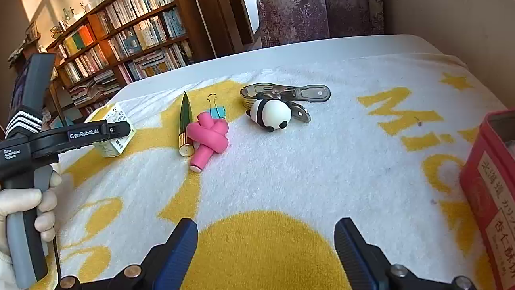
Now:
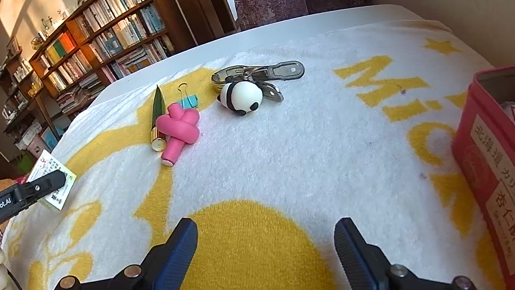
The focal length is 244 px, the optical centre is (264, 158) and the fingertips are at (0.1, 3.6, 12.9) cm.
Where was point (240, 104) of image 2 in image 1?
[270, 121]
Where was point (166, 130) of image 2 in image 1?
[197, 137]
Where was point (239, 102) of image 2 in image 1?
[269, 119]
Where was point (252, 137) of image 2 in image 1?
[280, 153]
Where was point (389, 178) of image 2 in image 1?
[404, 202]
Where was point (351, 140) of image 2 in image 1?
[372, 165]
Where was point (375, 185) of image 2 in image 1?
[392, 207]
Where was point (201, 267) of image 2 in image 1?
[229, 270]
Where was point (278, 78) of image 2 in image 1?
[305, 99]
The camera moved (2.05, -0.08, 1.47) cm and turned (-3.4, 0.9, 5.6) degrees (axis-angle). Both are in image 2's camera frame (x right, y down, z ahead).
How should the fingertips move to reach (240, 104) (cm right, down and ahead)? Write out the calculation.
Match in image 1: (270, 121)
Lens distortion: small
With the camera's turn undone = (270, 121) rotated by (3.4, -0.9, -5.6) degrees = (262, 106)
Disparity in x = 262 - 240 = 22 px
Pixels from centre = 262 - 264 = -2 px
Depth = (focal length × move right - pixels from centre × move ahead) / disparity = (244 × 2.05 - (-2) × 1.47) / 22 = (500.2 - (-2.94)) / 22 = 503.14 / 22 = 22.9 cm
Right of the camera = (x - centre x) × depth / focal length = (240 - 264) × 22.9 / 244 = -2.3 cm
Down from the camera = (y - centre y) × depth / focal length = (104 - 158) × 22.9 / 244 = -5.1 cm
Offset = (right, down, depth) - fingertips = (-2.3, -5.1, 22.9) - (0.1, 3.6, 12.9) = (-2.4, -8.7, 10.0) cm
Between the fingers? no
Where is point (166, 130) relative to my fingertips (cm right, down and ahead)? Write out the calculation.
Match in image 1: (197, 137)
Lens distortion: too large to triangulate
Depth by eye ≈ 21.6 cm
Right of the camera ≈ -9.2 cm
Down from the camera ≈ -2.7 cm
Offset = (right, down, depth) - fingertips = (-9.2, -2.7, 21.6) - (0.1, 3.6, 12.9) = (-9.3, -6.3, 8.7) cm
Between the fingers? no
